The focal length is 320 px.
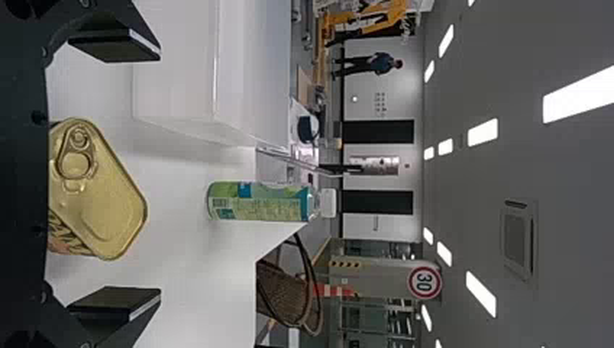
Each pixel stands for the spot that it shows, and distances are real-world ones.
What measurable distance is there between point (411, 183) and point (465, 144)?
112.02 inches

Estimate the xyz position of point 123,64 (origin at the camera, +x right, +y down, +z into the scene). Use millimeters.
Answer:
(-181, -104, 301)

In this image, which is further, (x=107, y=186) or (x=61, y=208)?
(x=107, y=186)

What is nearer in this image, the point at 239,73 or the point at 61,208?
the point at 61,208

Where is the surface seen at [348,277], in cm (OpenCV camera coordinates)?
(75.6, 214.5, 642.1)

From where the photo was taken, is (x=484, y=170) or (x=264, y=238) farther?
(x=484, y=170)

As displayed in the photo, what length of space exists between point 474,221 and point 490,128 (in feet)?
4.781

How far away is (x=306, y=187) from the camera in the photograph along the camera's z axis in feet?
1.428

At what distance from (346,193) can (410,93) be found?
9.779 ft

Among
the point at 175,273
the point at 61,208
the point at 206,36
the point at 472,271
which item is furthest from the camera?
the point at 472,271

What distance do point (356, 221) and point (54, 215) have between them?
833.6 cm

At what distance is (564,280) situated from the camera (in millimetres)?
2760

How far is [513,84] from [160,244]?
446.2 centimetres

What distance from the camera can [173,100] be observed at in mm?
310

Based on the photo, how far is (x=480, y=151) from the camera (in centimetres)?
465.5

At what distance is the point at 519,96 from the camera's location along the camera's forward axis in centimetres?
364.2

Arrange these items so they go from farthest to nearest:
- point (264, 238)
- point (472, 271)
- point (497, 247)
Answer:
point (472, 271), point (497, 247), point (264, 238)

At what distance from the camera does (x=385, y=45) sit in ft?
25.448

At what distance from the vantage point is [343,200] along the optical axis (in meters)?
8.354

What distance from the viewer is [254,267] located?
635 mm

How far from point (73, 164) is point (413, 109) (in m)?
8.159

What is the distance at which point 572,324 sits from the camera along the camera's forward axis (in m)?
2.655

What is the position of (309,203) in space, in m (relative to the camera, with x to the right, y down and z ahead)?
(-0.003, 0.042, 0.429)
